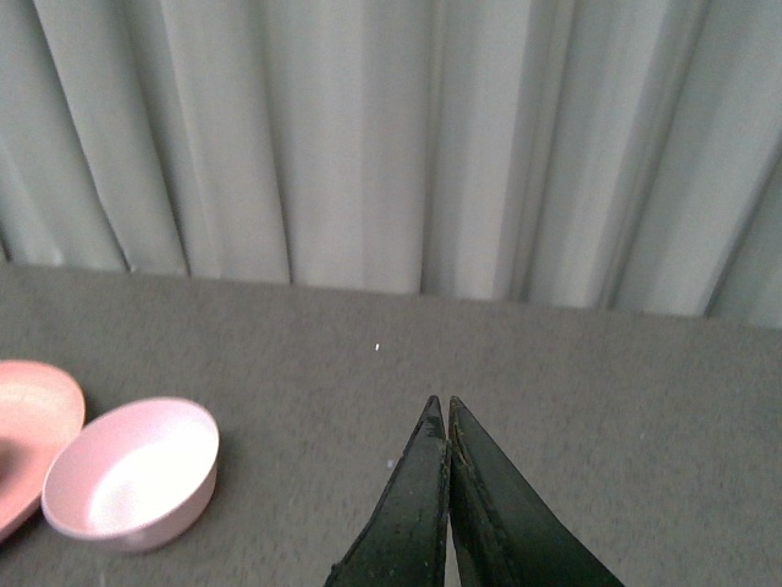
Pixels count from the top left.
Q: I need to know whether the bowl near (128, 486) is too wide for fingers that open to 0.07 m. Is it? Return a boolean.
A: True
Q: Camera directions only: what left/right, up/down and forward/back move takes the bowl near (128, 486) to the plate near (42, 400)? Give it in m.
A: Left: 0.118 m, then up: 0.055 m, then forward: 0.067 m.
